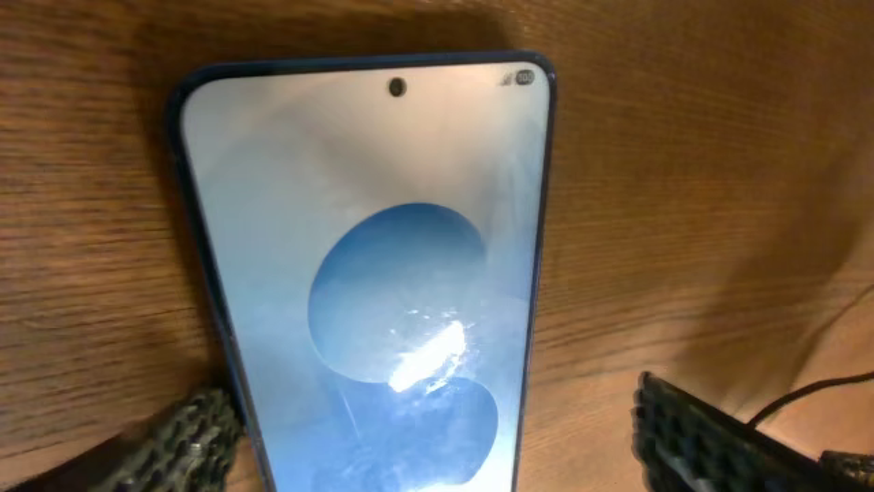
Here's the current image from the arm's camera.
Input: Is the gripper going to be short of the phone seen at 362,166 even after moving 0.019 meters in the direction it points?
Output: No.
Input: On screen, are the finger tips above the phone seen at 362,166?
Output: No.
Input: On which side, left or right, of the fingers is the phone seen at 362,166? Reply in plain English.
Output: Horizontally, the phone seen at 362,166 is offset from the gripper to the left.
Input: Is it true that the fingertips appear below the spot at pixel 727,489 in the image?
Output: No.
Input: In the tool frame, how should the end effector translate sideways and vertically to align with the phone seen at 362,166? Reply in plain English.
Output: To center the phone seen at 362,166 on the tool axis, the gripper moves 0.013 meters to the left and 0.050 meters up.
